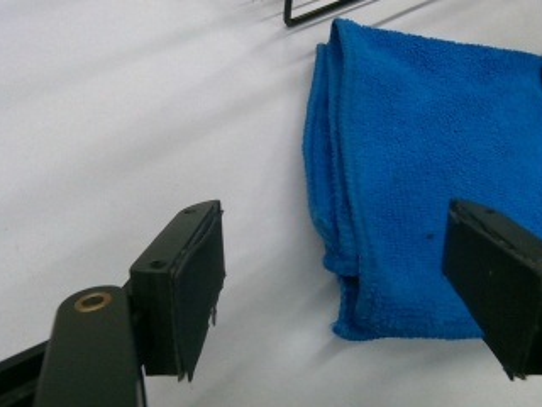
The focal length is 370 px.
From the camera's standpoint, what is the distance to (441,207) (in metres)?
0.15

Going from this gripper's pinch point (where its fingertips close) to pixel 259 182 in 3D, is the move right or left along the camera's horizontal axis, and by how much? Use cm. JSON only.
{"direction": "left", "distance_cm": 2.2}

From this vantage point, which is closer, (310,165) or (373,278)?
(373,278)

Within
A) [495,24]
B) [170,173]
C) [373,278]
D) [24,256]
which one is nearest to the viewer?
[373,278]

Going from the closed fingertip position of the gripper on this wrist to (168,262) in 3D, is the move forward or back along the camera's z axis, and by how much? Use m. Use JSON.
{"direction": "back", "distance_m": 0.042}

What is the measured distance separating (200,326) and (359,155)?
0.344 feet

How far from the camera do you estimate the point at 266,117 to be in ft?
0.60

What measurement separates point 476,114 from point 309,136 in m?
0.09

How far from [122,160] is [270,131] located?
0.07 meters

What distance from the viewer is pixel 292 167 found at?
0.555 ft

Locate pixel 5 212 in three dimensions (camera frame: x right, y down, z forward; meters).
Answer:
(-0.103, 0.004, 0.149)

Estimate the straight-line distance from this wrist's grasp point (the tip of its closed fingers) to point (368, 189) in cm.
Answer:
4.2

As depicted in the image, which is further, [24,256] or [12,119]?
[12,119]

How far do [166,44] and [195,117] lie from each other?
0.06m

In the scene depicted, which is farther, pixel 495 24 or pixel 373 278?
pixel 495 24

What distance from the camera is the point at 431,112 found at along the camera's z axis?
175 millimetres

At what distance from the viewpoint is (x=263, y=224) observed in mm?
154

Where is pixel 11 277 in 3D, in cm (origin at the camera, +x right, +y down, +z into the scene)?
(-9.3, 2.6, 13.7)

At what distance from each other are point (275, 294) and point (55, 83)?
0.15 m

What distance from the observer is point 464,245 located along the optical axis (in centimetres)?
8.4

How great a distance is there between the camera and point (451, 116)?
0.577ft

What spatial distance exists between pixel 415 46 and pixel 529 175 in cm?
8.8

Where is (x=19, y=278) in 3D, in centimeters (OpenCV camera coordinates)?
(-9.0, 2.7, 13.7)

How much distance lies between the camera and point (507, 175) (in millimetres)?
162

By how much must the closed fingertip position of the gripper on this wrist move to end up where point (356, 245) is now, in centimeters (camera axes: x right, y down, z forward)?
(1.1, 0.6, 0.7)

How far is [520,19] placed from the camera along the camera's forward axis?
0.25m

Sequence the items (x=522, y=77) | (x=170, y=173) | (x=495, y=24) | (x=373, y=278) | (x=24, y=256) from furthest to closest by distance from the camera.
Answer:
(x=495, y=24) → (x=522, y=77) → (x=170, y=173) → (x=24, y=256) → (x=373, y=278)
